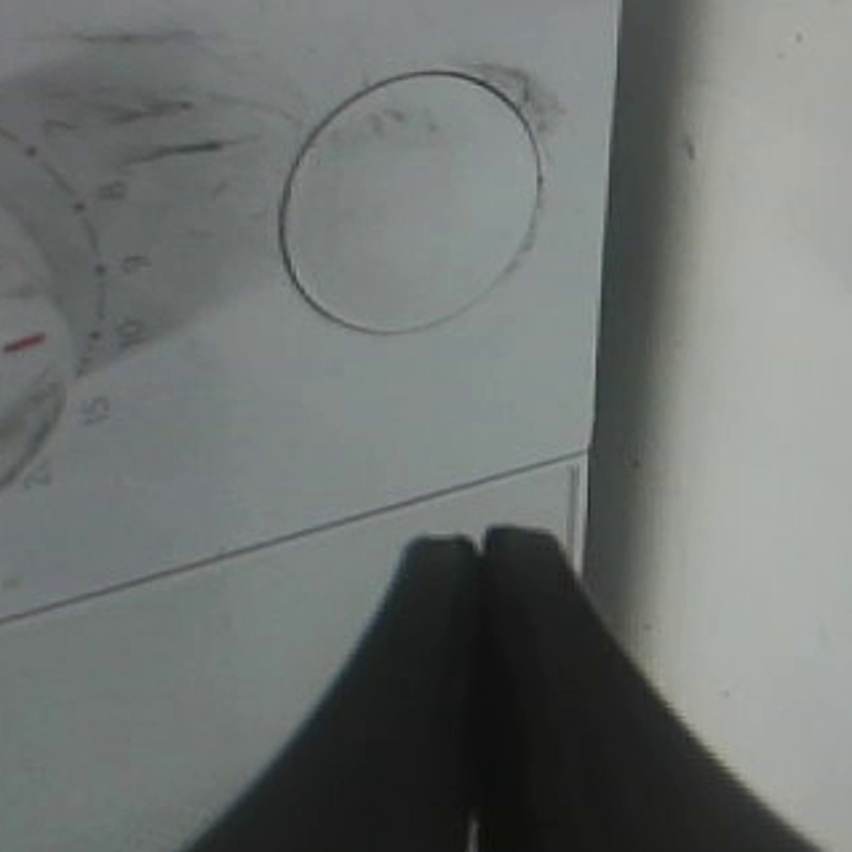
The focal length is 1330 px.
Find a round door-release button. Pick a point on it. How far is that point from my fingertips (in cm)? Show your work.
Where the fingertips would meet: at (473, 633), depth ≈ 12.0 cm
Round door-release button: at (412, 201), depth ≈ 16.6 cm
Forward = object depth − fingertip depth = 16.6 − 12.0 = 4.6 cm
Right of the fingertips ≈ -0.7 cm
Down from the fingertips ≈ -4.2 cm
Total distance = √(forward² + right² + down²) = √(4.6² + (-0.7)² + (-4.2)²) = 6.3 cm
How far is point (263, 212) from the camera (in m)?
0.16
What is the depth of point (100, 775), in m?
0.19
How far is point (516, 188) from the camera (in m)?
0.17
